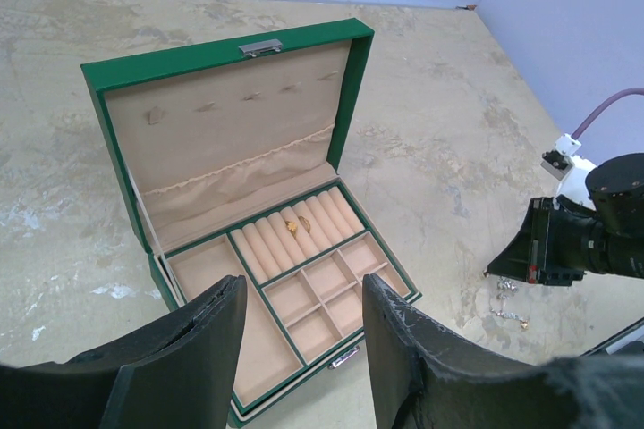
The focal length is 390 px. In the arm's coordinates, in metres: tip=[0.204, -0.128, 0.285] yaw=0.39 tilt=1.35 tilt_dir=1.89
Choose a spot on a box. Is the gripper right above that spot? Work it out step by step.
Box: at (224, 112)
Spot straight below the gripper: (229, 374)
Gap right in the image: about -0.043 m
Gap up in the image: about 0.176 m
Image right, in the arm's axes = (cos(yaw), sin(yaw)) = (cos(0.39), sin(0.39)) = (0.925, 0.380)
Image up, in the arm's axes = (-sin(yaw), cos(yaw)) = (-0.380, 0.925)
Move = gap right * image right + gap up * image up = -0.043 * (0.925, 0.380) + 0.176 * (-0.380, 0.925) = (-0.107, 0.146) m
New position = tip + move = (0.204, -0.128) + (-0.107, 0.146) = (0.097, 0.018) m
Distance to move = sqrt((-0.107)^2 + 0.146^2) = 0.181 m
Lined up (within 0.02 m)? 0.181 >= 0.02, so no
